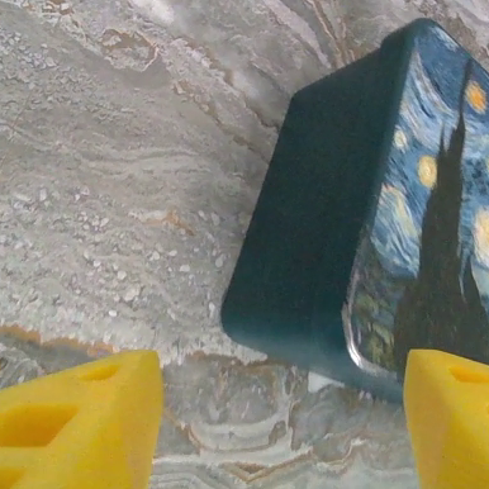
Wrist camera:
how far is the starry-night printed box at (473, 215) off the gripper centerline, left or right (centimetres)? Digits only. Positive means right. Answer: 6.9
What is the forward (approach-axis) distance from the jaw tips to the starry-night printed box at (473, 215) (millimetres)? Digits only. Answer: 89
